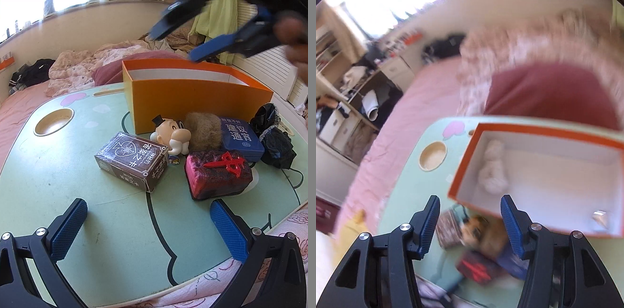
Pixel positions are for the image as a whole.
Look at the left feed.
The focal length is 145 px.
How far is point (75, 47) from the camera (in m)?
0.679
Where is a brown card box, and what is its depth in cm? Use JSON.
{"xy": [133, 160], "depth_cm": 11.6}
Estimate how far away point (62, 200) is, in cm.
11.5
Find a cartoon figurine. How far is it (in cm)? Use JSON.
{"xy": [172, 140], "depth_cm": 12.7}
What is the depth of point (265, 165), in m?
0.133
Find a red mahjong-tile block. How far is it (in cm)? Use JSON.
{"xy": [217, 174], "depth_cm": 10.0}
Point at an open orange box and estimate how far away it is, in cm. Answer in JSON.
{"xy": [194, 104], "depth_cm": 14.3}
